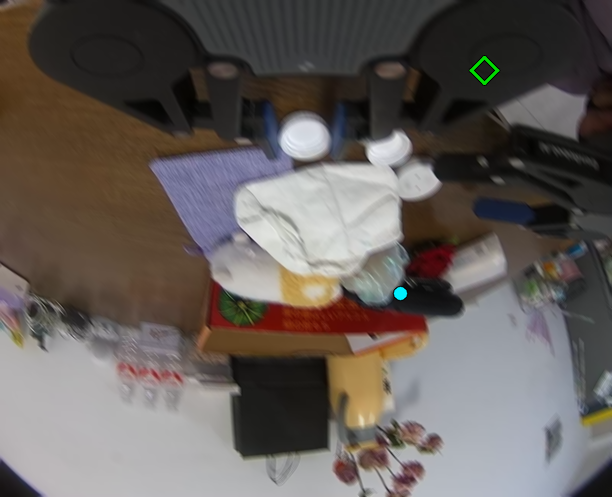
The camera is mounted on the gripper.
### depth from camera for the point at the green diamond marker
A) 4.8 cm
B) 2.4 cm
A)

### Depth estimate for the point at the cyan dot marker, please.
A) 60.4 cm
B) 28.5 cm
B)

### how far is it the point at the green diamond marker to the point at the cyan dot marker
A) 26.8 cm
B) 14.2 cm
A)

